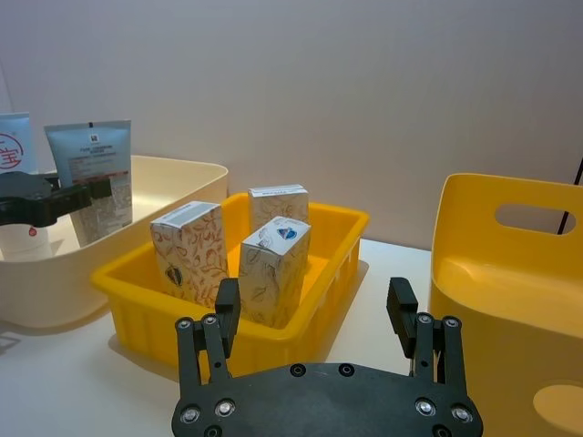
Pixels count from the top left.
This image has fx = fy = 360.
- What is the distance between the camera and the point at (421, 129)? I need it in meters.
- 0.444 m
- Camera distance of the point at (396, 97)? I need it in meters.
- 0.441 m
- For this image, is the camera closer to the point at (225, 260) or not, when compared with the point at (342, 103)?
- yep
- Judge whether the point at (232, 233) lies more than 0.8 m away from the camera.
- nope
- Depth to the point at (482, 238), please. I need it in meters.
- 0.435 m
- Is the point at (374, 294) at less than 0.3 m from the camera?
- nope
- what is distance between the point at (396, 97) and the point at (421, 129)
I need it in meters.
- 0.050 m
